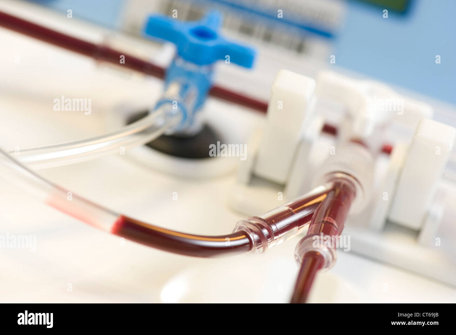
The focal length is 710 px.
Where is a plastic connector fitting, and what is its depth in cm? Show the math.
Location: (195, 57)
Edge pixels: (192, 22), (197, 129)
Size in the image = sqrt((197 - 192)^2 + (129 - 22)^2) = 107 px
Physical size: about 3.0 cm
Depth = focal length * physical size / size in the image = 710 * 3.0 / 107 = 19.9 cm
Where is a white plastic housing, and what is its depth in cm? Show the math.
Location: (283, 124)
Edge pixels: (270, 180), (297, 74)
Size in the image = sqrt((297 - 270)^2 + (180 - 74)^2) = 109 px
Physical size: about 2.9 cm
Depth = focal length * physical size / size in the image = 710 * 2.9 / 109 = 18.9 cm
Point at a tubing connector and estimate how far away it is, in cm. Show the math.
Location: (281, 221)
Edge pixels: (249, 238), (328, 189)
Size in the image = sqrt((328 - 249)^2 + (238 - 189)^2) = 93 px
Physical size: about 2.1 cm
Depth = focal length * physical size / size in the image = 710 * 2.1 / 93 = 16.0 cm
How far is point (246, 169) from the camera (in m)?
0.198
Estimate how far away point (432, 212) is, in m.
0.188
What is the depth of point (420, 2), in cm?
25.2
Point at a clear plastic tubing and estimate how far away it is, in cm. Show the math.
Location: (104, 141)
Edge pixels: (21, 161), (183, 116)
Size in the image = sqrt((183 - 21)^2 + (161 - 116)^2) = 168 px
Physical size: about 4.1 cm
Depth = focal length * physical size / size in the image = 710 * 4.1 / 168 = 17.3 cm
